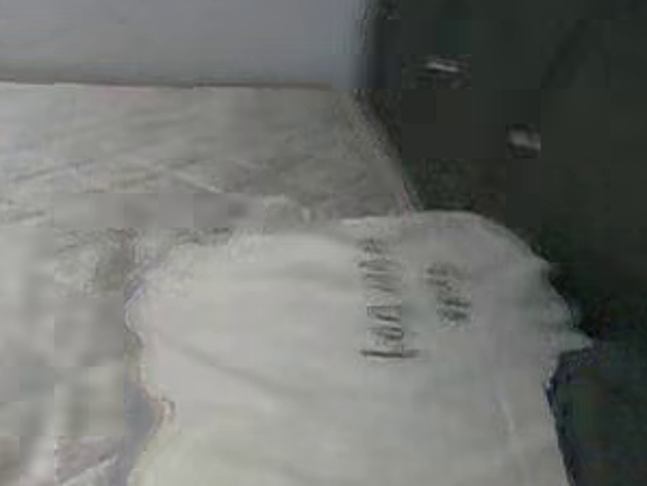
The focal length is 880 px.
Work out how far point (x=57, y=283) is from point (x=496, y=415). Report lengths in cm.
52.6

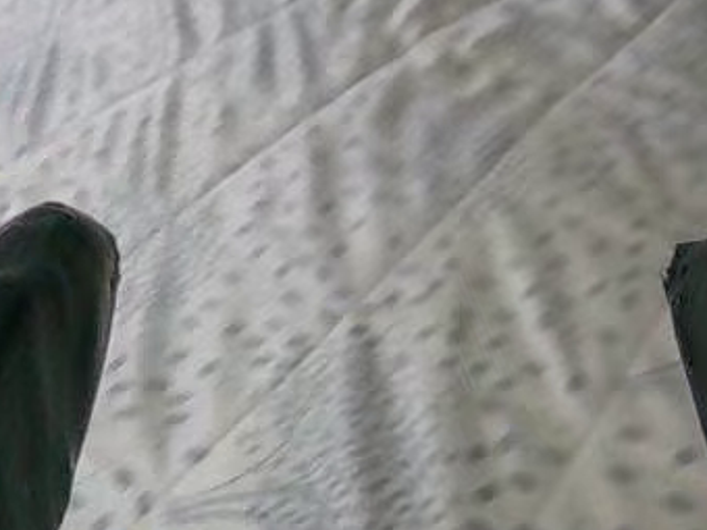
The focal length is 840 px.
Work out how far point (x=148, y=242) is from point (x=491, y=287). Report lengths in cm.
14.5

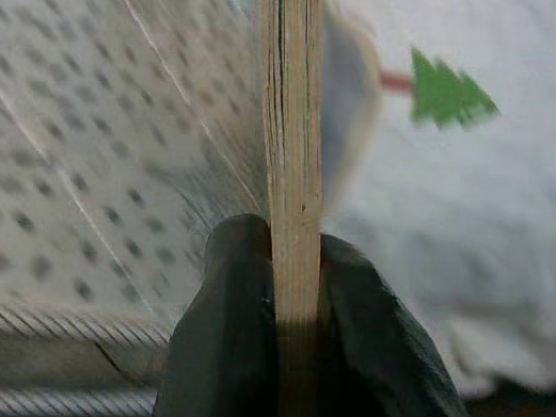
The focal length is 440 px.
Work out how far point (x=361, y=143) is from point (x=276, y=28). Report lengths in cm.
14.3

